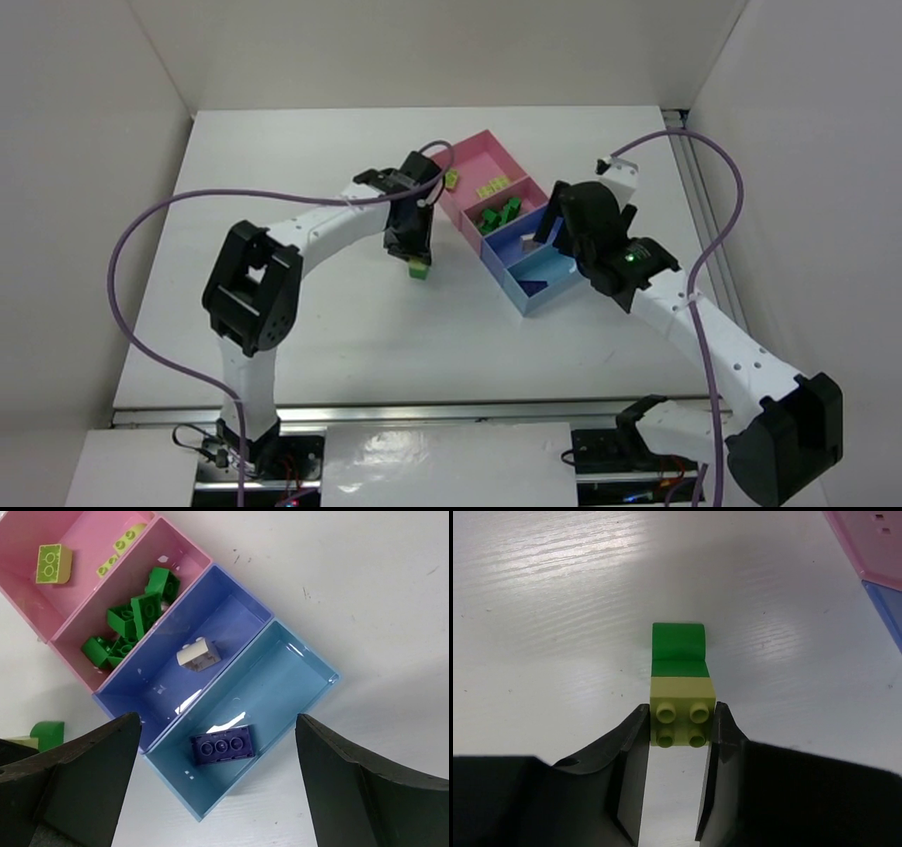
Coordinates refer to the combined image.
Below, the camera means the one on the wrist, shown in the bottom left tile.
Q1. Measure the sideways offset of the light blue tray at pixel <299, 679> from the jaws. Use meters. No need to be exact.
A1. 0.08 m right

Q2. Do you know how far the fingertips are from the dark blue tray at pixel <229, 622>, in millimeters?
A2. 200 mm

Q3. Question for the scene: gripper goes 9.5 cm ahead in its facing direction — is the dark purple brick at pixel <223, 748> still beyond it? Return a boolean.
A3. false

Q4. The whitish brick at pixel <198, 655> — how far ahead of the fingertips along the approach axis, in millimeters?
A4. 121 mm

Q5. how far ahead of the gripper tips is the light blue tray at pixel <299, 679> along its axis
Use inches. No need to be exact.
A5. 5 in

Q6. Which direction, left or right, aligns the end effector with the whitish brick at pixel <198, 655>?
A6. left

